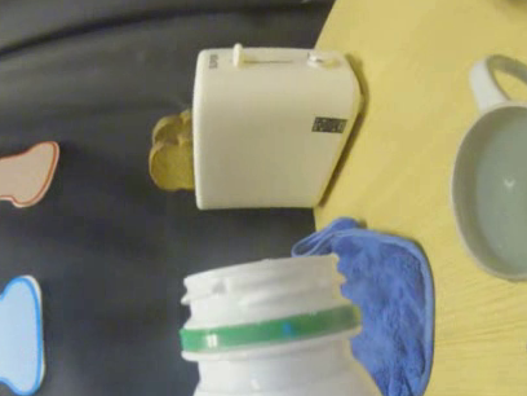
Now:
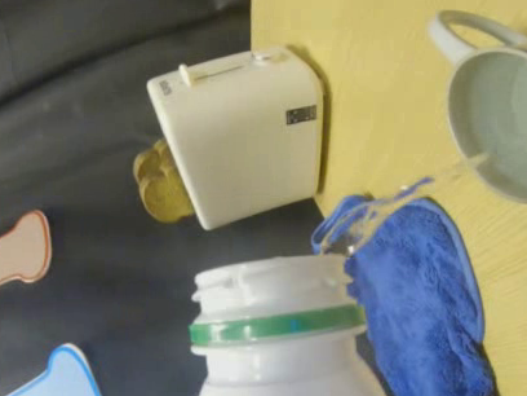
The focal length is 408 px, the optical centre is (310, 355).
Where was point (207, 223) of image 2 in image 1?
[202, 202]
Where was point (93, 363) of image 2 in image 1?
[46, 301]
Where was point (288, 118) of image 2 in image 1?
[316, 124]
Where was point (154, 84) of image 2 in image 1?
[205, 55]
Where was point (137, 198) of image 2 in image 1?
[145, 159]
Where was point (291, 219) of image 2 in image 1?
[292, 224]
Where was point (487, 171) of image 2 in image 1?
[471, 231]
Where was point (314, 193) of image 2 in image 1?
[315, 205]
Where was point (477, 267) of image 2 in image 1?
[438, 325]
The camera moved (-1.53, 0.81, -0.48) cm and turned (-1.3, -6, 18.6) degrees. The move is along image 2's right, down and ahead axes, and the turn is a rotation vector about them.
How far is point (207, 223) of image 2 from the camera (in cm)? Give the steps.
In image 1: (202, 202)
Lens distortion: too large to triangulate
Estimated depth ~ 40.2 cm
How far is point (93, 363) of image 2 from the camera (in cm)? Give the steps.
In image 1: (46, 301)
Lens distortion: too large to triangulate
Estimated depth ~ 39.6 cm
